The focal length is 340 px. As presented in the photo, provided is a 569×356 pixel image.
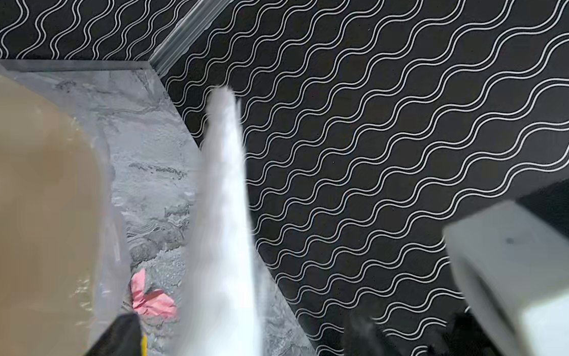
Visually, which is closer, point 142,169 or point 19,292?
point 19,292

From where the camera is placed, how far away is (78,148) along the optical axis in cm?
19.0

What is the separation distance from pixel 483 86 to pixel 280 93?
1.105 feet

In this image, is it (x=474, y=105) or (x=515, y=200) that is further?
(x=474, y=105)

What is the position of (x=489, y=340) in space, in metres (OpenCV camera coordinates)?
(0.084, 0.062, 0.161)

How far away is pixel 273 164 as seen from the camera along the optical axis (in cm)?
72.1

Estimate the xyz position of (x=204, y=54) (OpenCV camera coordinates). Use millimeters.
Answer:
(-181, -259, 722)

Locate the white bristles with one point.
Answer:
[223, 223]

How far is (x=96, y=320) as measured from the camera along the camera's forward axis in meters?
0.16

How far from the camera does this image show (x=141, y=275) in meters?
0.47

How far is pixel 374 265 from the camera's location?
68.8 centimetres

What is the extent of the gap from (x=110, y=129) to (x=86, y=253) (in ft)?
1.42

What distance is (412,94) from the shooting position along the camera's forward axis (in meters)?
0.58

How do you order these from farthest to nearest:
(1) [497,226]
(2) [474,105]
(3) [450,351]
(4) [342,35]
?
(4) [342,35] > (2) [474,105] > (3) [450,351] > (1) [497,226]

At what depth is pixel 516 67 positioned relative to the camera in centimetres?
51.8

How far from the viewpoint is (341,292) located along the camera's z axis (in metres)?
0.73

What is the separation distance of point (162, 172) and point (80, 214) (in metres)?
0.43

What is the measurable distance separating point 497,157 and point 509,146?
0.02 meters
